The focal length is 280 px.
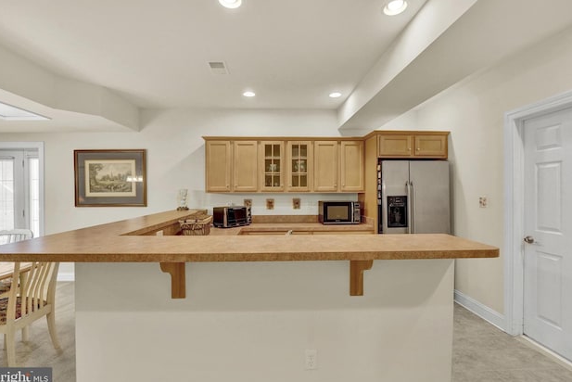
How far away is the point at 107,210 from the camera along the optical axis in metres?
4.36

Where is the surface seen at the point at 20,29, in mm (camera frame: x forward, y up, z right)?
(2198, 1265, -2074)

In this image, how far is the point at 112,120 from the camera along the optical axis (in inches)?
145

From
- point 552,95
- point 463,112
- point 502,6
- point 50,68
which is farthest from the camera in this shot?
point 463,112

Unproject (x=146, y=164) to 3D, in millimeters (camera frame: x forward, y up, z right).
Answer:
(4375, 411, -2173)

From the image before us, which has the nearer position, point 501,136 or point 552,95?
point 552,95

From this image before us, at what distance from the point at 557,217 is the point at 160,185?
4.71 meters

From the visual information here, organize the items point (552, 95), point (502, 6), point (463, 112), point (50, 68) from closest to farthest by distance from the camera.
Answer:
point (502, 6)
point (552, 95)
point (50, 68)
point (463, 112)

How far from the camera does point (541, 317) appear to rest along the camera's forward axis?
2581mm

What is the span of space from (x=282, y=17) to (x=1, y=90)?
2.56m

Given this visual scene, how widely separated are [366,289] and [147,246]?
1.25 m

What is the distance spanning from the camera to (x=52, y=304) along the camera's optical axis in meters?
2.49

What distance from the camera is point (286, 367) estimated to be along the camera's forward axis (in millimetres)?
1648

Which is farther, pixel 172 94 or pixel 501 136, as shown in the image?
pixel 172 94

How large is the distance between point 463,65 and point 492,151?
1336 mm

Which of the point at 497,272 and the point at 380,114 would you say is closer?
the point at 497,272

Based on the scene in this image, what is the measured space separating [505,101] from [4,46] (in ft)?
15.4

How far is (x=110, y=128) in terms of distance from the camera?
409 centimetres

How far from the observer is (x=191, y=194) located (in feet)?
14.5

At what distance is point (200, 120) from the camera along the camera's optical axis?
4432mm

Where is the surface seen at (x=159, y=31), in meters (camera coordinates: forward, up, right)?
(2.25, 1.27, -1.01)

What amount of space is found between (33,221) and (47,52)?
10.2ft

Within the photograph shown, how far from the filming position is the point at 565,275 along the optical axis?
93.0 inches
